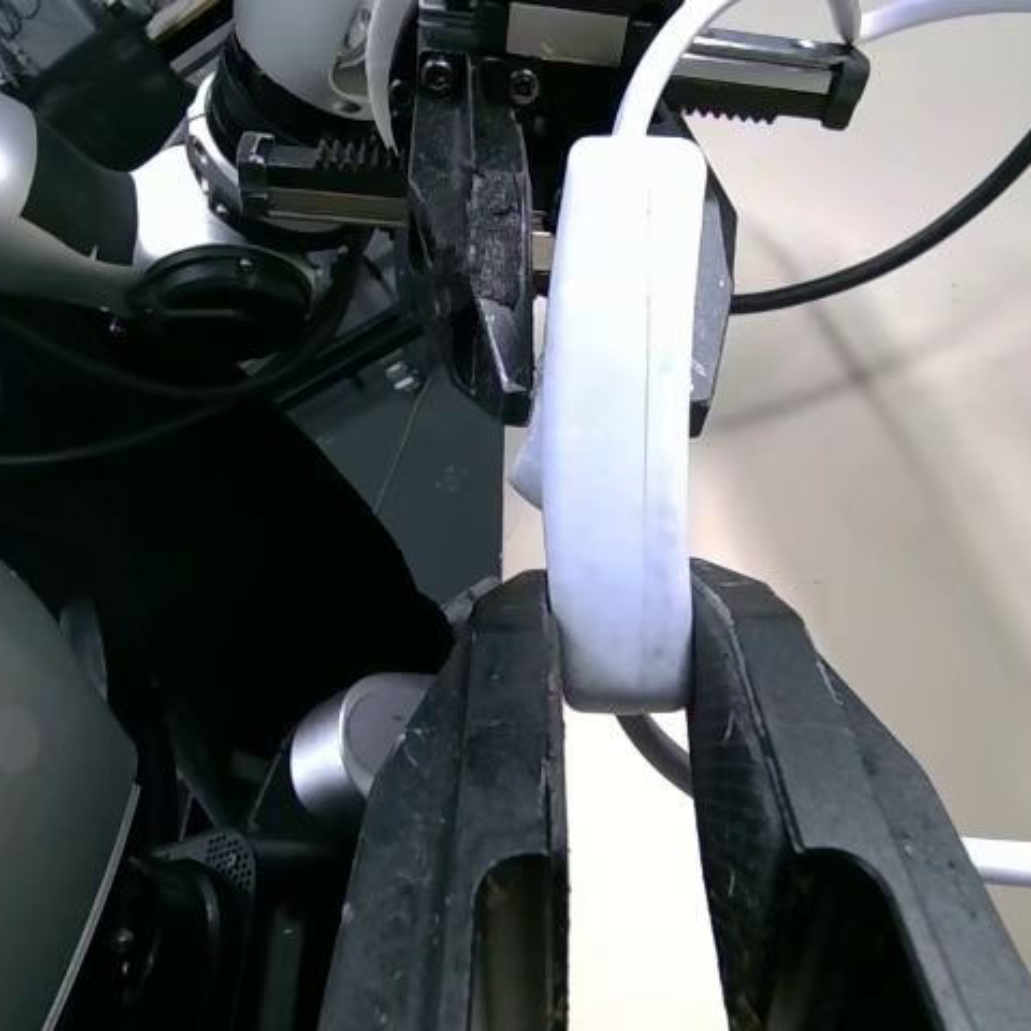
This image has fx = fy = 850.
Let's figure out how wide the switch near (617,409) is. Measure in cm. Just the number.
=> 1.5
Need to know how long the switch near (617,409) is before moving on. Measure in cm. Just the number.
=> 6.2
